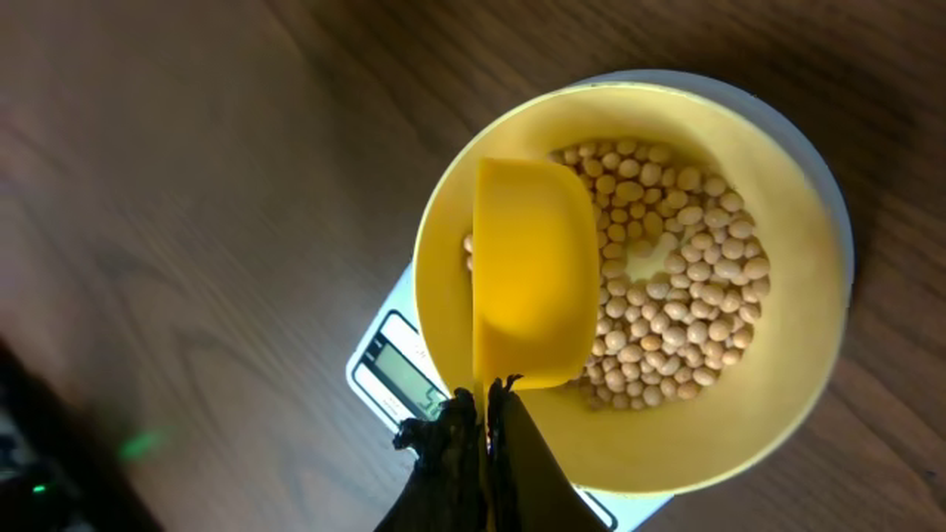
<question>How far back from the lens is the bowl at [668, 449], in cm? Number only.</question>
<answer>14.8</answer>
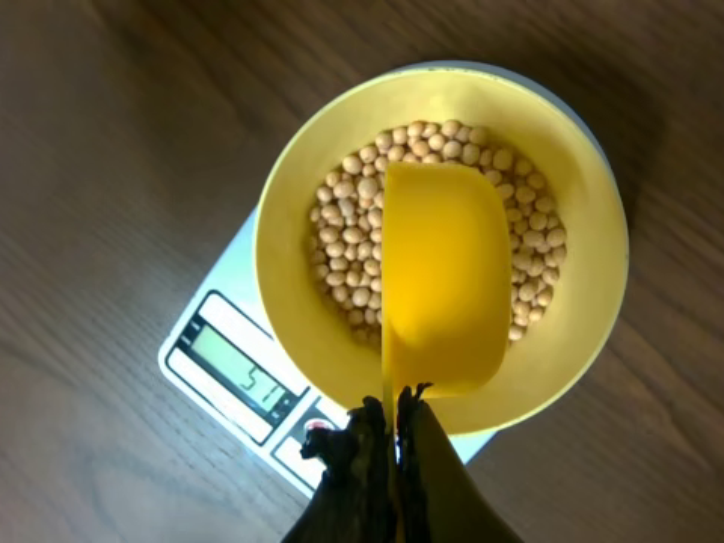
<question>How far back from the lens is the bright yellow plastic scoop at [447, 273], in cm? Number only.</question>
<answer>11.4</answer>
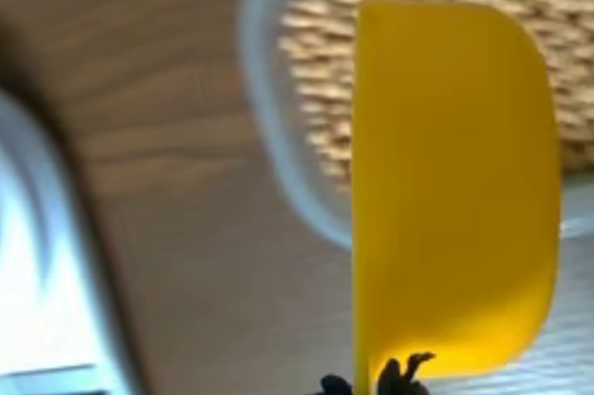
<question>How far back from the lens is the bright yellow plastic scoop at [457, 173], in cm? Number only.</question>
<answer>11.5</answer>
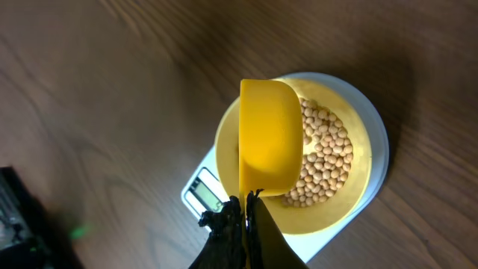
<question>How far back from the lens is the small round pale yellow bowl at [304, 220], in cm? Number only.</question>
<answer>19.3</answer>
